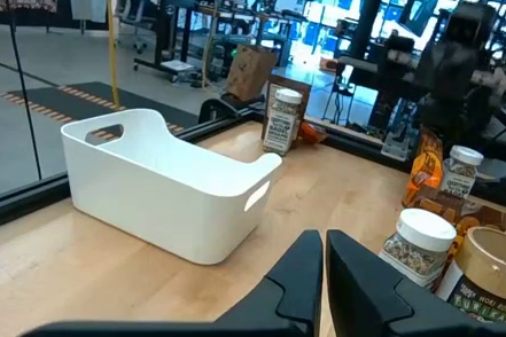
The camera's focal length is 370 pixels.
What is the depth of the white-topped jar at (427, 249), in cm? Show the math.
Real size ≈ 4.2 cm
Opposite edges: (395, 232), (446, 259)
Size in the image = sqrt((446 - 395)^2 + (259 - 232)^2) = 58 px
Distance = focal length * real size / size in the image = 370 * 4.2 / 58 = 26.8 cm
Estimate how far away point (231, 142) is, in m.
0.649
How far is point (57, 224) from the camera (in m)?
0.349
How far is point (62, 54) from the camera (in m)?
4.003
